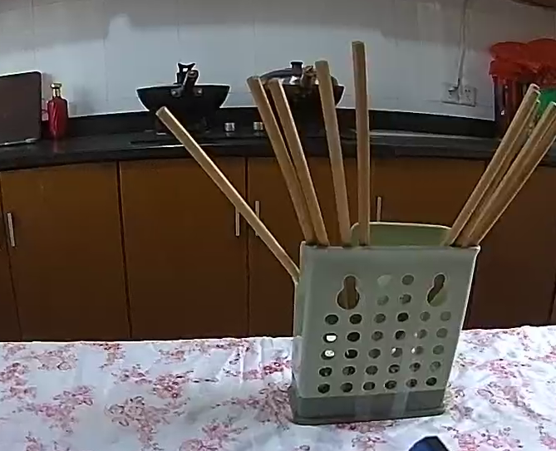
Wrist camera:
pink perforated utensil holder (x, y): No pink perforated utensil holder in this image
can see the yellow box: N
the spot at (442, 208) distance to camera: 5.3 feet
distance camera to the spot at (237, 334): 5.3 feet
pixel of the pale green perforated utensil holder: (384, 336)
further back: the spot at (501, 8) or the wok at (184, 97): The spot at (501, 8)
